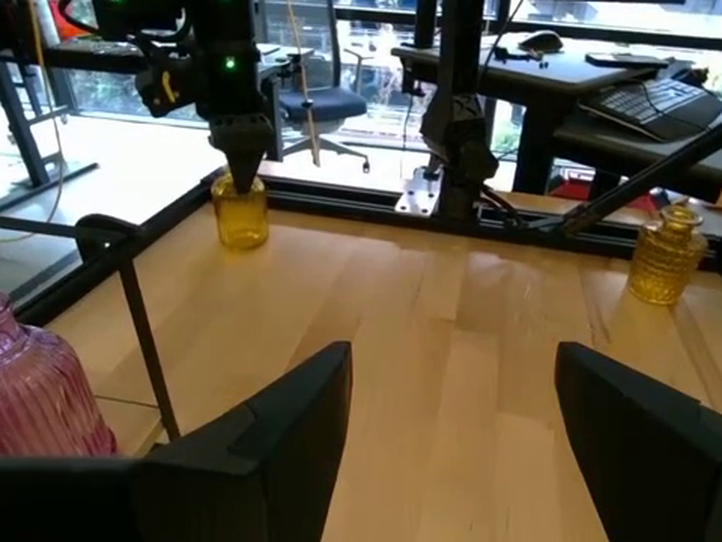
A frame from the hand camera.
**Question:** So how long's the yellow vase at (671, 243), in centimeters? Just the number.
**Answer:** 10.9

